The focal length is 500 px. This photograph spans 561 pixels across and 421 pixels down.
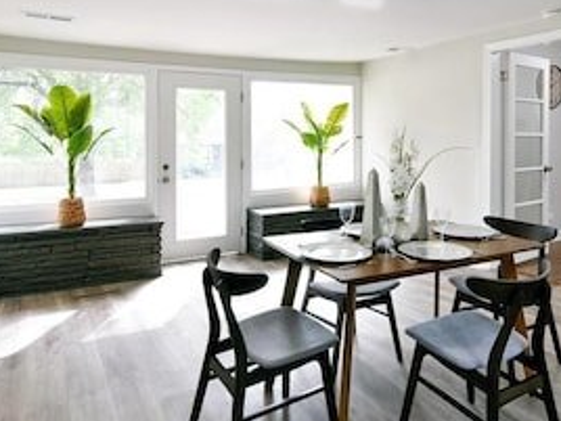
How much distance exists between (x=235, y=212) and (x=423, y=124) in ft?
7.73

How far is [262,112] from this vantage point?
5821 mm

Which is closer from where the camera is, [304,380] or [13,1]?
[304,380]

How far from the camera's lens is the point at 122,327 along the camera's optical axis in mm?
3688

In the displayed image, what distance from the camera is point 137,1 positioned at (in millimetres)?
3482

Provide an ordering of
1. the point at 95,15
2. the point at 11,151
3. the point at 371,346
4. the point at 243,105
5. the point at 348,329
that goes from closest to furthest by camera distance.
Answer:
the point at 348,329
the point at 371,346
the point at 95,15
the point at 11,151
the point at 243,105

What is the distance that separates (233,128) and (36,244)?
90.4 inches

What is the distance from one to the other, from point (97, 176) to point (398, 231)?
357 cm

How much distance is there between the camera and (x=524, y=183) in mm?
4903

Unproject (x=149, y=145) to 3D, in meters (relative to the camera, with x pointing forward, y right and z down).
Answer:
(5.30, -1.33, -0.72)

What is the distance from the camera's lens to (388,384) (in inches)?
108

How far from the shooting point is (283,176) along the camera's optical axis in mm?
6070

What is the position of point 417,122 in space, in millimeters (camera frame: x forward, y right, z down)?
(5353, 1567, -1009)

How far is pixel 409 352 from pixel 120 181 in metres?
3.46

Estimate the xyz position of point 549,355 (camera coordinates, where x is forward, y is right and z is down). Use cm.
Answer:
(298, 166, 86)

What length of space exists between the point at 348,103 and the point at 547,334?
379cm

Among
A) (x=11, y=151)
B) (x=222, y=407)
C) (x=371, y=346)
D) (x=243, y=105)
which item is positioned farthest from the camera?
(x=243, y=105)

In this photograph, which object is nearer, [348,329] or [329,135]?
[348,329]

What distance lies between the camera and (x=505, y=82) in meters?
4.50

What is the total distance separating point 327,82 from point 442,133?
1729 mm

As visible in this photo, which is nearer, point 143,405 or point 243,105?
point 143,405

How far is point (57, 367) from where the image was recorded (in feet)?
10.2

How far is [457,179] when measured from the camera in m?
4.92
